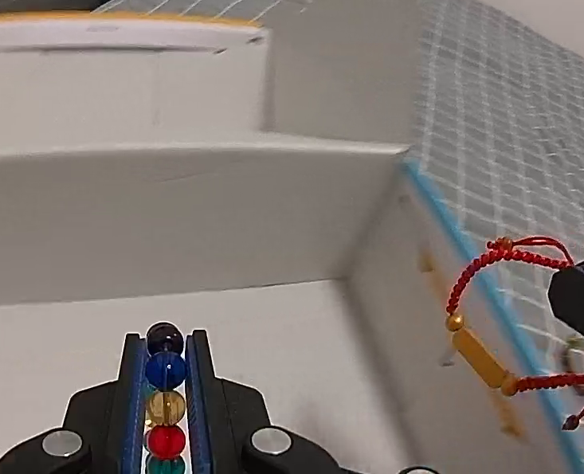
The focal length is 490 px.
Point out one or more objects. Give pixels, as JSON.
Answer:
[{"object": "cord bracelet", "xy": [496, 325]}]

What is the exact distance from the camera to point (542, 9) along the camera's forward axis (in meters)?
1.001

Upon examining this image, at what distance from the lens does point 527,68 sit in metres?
0.893

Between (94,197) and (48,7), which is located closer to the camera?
(94,197)

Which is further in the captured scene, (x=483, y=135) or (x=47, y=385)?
(x=483, y=135)

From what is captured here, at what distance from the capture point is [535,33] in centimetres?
101.6

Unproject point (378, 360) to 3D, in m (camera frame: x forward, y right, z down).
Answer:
(0.331, 0.063, 0.084)

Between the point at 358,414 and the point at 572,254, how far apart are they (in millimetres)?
378

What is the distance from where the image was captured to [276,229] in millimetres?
306

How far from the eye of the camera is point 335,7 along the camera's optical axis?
368 mm

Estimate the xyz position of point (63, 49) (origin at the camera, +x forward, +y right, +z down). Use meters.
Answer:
(0.388, -0.201, -0.174)

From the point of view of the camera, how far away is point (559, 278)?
0.500ft

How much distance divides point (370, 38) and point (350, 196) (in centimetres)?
11.9

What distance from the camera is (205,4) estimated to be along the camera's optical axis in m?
0.738

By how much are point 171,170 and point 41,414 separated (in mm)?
154

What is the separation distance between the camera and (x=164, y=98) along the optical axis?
0.443 metres

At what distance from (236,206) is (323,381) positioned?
12.5cm

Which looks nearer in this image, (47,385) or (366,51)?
(47,385)
